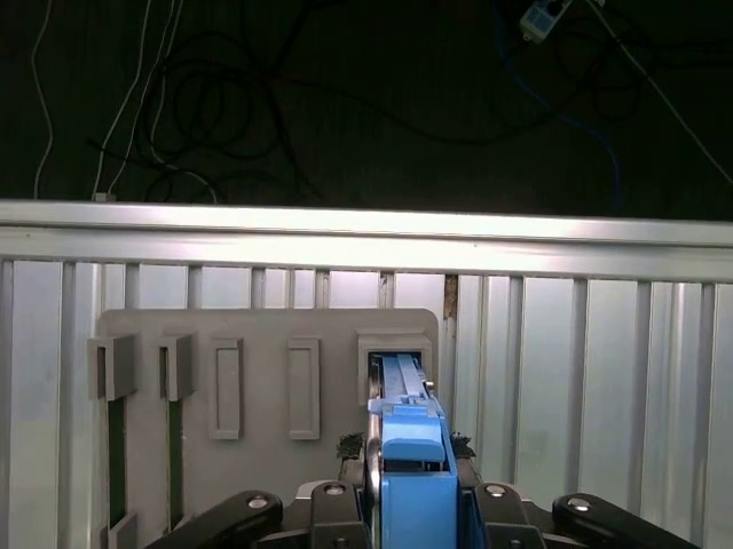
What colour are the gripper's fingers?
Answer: The gripper's fingers are black.
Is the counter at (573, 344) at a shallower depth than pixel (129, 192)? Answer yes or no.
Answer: Yes
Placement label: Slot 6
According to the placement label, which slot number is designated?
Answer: Slot 6
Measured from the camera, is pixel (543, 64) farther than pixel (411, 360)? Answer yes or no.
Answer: Yes
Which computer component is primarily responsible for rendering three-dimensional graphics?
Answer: The graphics processing unit (GPU)
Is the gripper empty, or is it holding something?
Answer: Holding something
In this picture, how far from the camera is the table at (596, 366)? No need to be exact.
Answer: Approx. 279 mm
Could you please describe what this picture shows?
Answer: A robotic gripper holds a light-blue object at a slot in a grey plastic holder, which rests on a ribbed metal surface with loose cables on the dark floor beyond.
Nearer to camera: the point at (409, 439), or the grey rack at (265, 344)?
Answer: The point at (409, 439)
